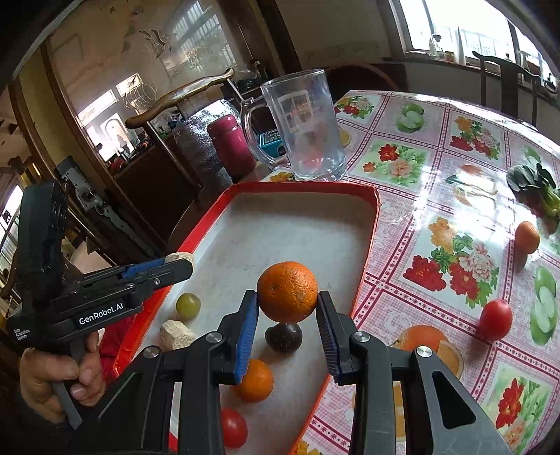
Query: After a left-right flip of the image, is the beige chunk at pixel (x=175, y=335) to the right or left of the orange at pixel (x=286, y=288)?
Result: Right.
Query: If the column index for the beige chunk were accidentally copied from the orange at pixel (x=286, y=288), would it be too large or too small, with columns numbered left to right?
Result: Too large.
